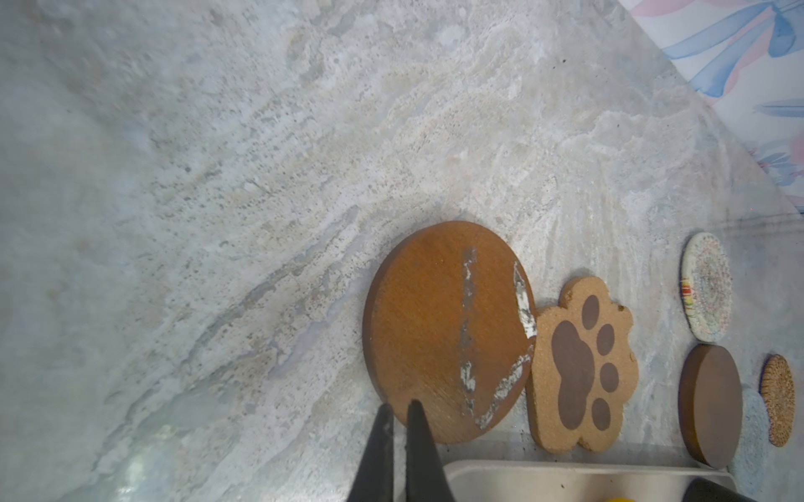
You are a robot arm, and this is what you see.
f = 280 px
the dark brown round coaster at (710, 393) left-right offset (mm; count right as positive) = 303
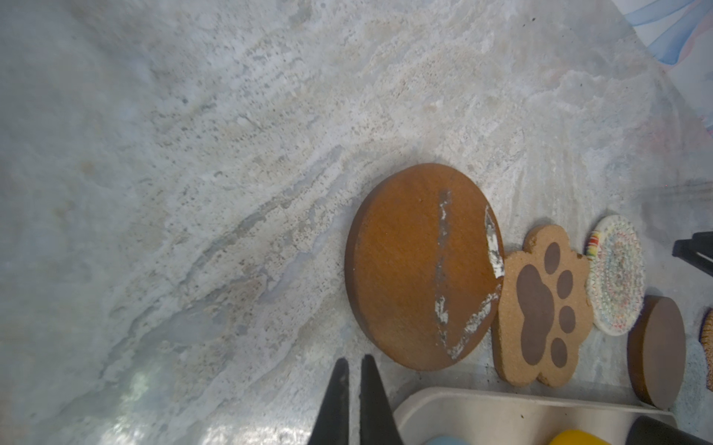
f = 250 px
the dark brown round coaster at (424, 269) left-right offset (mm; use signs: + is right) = 42
